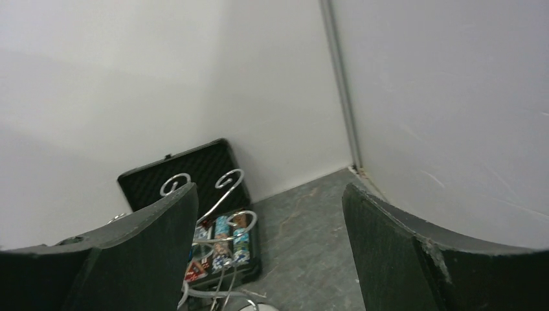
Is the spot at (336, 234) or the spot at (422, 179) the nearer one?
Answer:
spot at (422, 179)
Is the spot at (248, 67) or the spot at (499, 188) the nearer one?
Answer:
spot at (499, 188)
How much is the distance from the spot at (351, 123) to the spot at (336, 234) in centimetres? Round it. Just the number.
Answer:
33
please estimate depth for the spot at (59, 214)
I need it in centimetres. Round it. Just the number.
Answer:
83
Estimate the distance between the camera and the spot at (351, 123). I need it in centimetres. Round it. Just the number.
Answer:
84
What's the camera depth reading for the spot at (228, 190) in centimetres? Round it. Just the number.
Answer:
79
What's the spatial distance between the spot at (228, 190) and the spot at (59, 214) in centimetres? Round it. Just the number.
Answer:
52
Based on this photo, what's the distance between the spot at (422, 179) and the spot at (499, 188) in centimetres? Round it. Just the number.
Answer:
19
